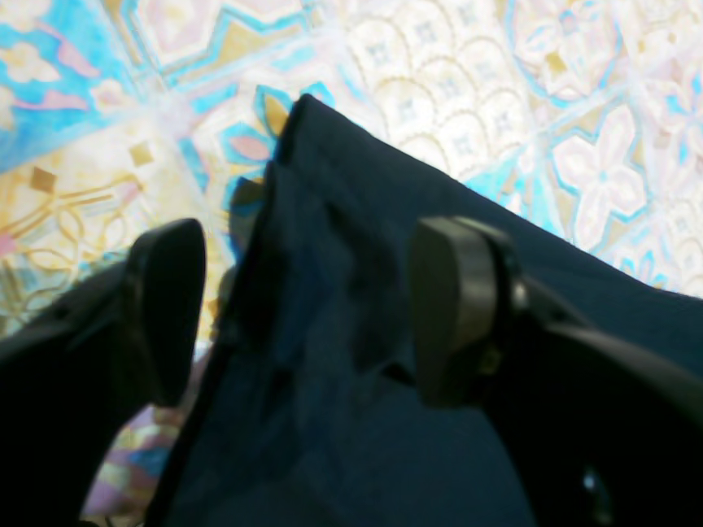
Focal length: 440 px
Query: What is the depth value of point (686,227)? Use centimeters. No need to be exact.
Result: Roughly 32 cm.
Query: Depth reading at point (111,29)? Use centimeters. No need to be exact.
Result: Roughly 16 cm.
Query: Is point (58,163) or point (411,133) the nearer one?
Result: Point (58,163).
Query: How far away does point (33,110) sit from the point where this was shot? Use centimeters. No need to be exact.
Result: Roughly 15 cm.
